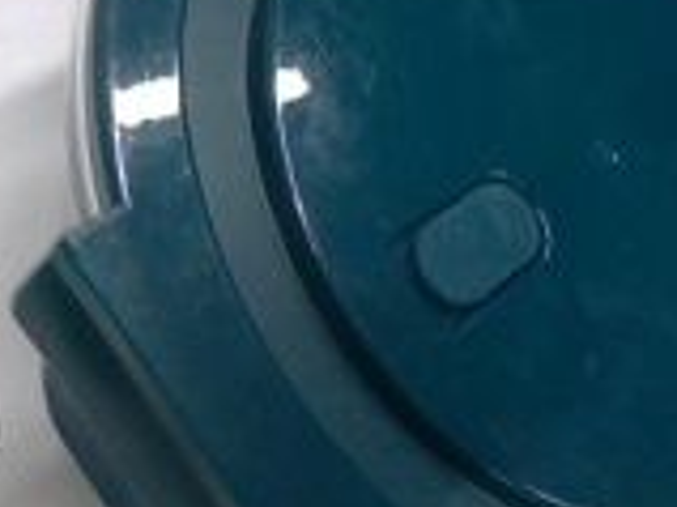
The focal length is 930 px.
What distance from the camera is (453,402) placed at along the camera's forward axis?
0.11 meters

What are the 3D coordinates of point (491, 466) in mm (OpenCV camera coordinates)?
(18, 24, 105)

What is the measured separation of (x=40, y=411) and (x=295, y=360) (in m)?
0.07

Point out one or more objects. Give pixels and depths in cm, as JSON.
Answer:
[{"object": "lid", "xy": [483, 185], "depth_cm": 12.1}]

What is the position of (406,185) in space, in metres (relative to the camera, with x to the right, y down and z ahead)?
(0.008, -0.008, 0.114)

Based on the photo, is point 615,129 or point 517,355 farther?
point 615,129

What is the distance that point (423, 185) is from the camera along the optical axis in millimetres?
115

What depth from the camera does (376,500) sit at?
9.7 centimetres

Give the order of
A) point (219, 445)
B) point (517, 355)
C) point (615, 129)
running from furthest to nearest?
point (615, 129) → point (517, 355) → point (219, 445)

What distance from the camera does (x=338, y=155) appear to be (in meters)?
0.11

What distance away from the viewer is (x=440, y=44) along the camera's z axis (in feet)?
0.41

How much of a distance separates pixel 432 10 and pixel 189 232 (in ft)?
0.17

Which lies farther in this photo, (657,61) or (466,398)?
(657,61)

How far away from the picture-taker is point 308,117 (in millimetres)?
110

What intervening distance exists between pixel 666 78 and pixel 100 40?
0.09 metres

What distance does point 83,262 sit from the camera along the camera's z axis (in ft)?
0.30

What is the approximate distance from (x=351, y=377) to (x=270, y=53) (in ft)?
0.13

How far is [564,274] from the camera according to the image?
0.12 meters
